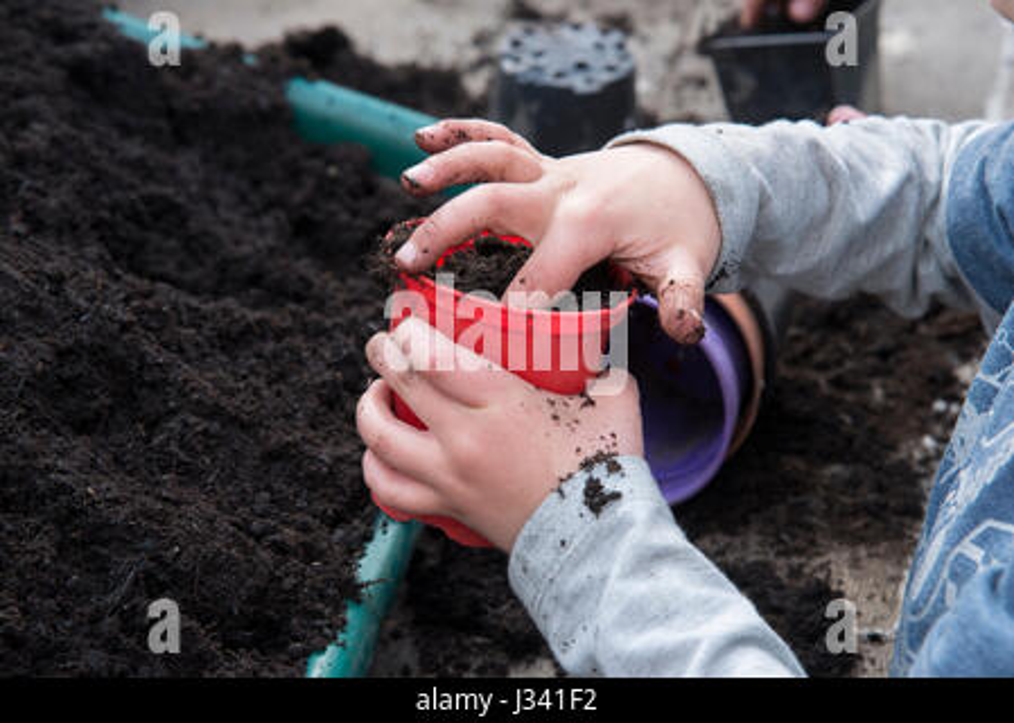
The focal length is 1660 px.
Query: Please report the distance between the lens and the red plastic pot at (513, 337).
1. 21.1in 2. 5.4in 3. 41.9in 4. 10.6in
Result: 1
Query: Please report the distance between the lens and the purple plastic pot at (687, 396).
1. 8.5in 2. 31.8in 3. 16.5in
Result: 2
Query: Please report the distance between the lens and pixel (226, 590).
1. 11.6in 2. 2.6in 3. 5.5in 4. 24.2in
Result: 4
Query: Please report the distance between the lens and pixel (608, 172).
1. 23.2in 2. 12.4in
Result: 1
Query: Please report the distance between the lens and pixel (245, 351).
1. 16.6in 2. 48.1in 3. 28.2in
Result: 3
Query: Please report the distance between the lens and pixel (482, 611).
1. 52.8in 2. 28.7in 3. 8.5in 4. 15.6in
Result: 2
Query: Can you measure the red plastic pot at (513, 337) to the purple plastic pot at (687, 396)?
1. 16.4in 2. 11.2in 3. 7.7in
Result: 2
